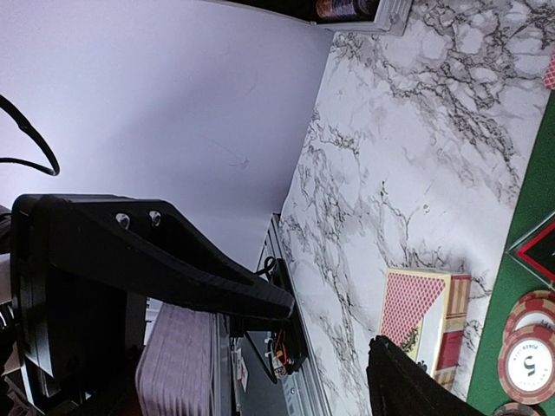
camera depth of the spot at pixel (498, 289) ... 128 mm
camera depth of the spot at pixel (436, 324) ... 148 mm
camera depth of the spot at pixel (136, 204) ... 107 mm
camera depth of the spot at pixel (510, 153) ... 131 mm
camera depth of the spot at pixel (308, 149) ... 465 mm
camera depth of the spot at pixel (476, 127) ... 157 mm
